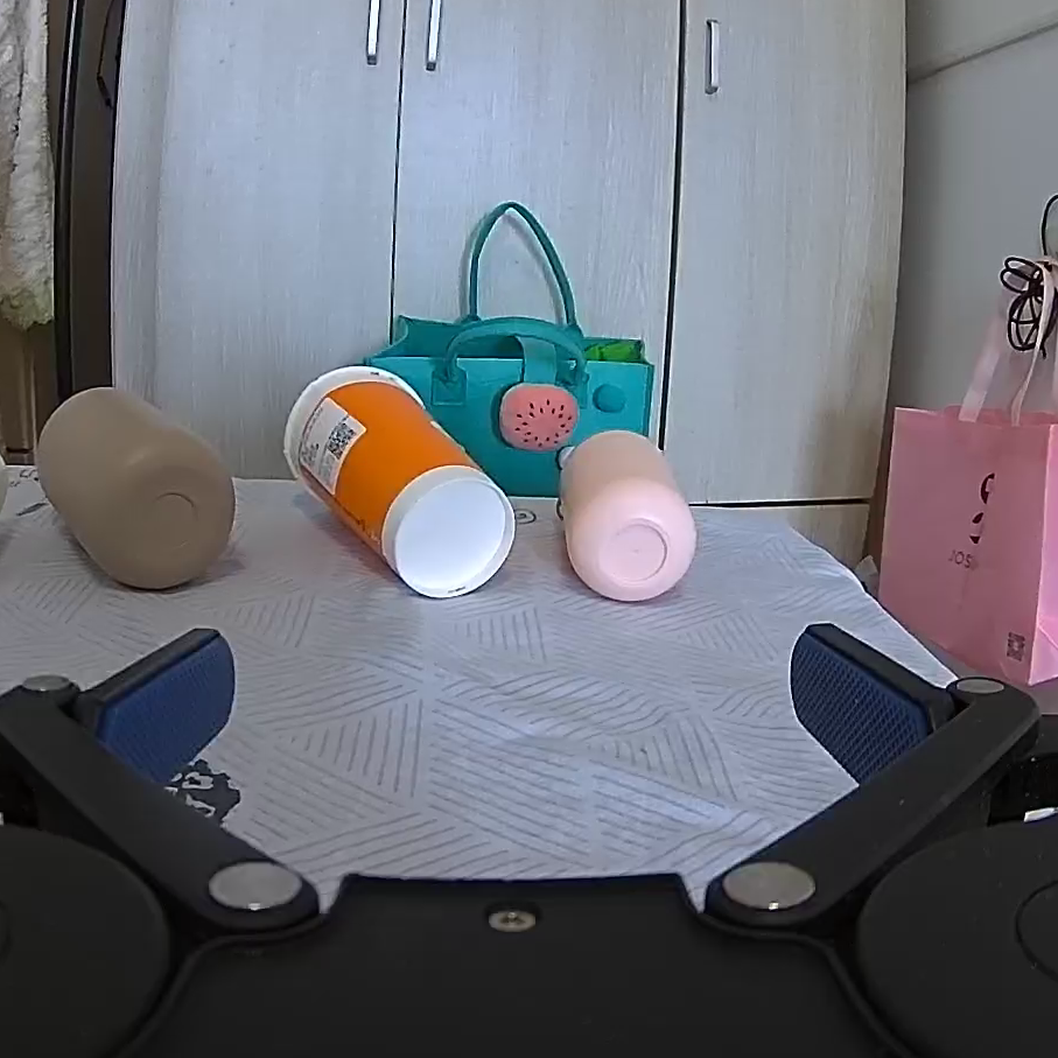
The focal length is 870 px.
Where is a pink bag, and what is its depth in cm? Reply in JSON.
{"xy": [989, 537], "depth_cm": 81.1}
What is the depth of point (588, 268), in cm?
106.0
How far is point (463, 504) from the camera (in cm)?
37.8
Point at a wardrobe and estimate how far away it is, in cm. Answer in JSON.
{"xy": [511, 35], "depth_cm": 98.3}
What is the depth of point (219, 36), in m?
0.929
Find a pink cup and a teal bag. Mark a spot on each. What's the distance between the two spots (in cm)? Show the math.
Pink cup: at (624, 516), depth ≈ 38.1 cm
Teal bag: at (511, 385), depth ≈ 86.8 cm
Offset in the image plane ≈ 9.9 cm
Depth offset = 86.8 - 38.1 = 48.7 cm
Total distance = sqrt(offset in the image plane^2 + depth offset^2) = sqrt(9.9^2 + 48.7^2) = 49.7 cm
